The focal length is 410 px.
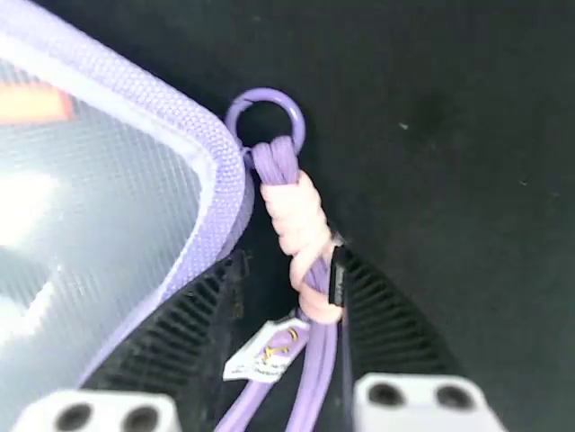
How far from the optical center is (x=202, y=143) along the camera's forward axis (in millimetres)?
123

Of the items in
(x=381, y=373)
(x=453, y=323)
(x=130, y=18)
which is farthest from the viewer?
(x=453, y=323)

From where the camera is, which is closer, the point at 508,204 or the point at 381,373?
the point at 381,373

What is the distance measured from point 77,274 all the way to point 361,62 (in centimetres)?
12.3

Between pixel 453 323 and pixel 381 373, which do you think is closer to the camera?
pixel 381 373

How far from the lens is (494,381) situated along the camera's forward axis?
189 millimetres

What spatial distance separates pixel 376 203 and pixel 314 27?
66 mm

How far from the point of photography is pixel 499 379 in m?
0.188

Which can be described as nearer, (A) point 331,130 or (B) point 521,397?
(A) point 331,130

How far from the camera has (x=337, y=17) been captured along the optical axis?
0.434 ft

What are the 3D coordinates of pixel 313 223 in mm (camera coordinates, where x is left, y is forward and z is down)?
(-10, 136, 4)

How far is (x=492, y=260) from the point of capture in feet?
0.554

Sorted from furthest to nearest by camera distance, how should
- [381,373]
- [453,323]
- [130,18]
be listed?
[453,323] → [130,18] → [381,373]

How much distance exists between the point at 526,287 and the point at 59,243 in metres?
0.185

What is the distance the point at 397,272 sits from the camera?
165mm

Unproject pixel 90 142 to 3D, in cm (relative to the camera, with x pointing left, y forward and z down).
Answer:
(6.1, 13.0, -2.2)

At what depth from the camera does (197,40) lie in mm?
130

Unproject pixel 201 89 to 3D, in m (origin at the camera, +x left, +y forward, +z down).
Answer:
(0.027, 0.135, -0.040)

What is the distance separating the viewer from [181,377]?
87 mm

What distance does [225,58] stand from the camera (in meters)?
0.133

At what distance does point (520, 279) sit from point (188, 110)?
151 millimetres

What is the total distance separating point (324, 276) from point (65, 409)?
85mm

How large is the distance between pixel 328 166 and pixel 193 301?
70 mm
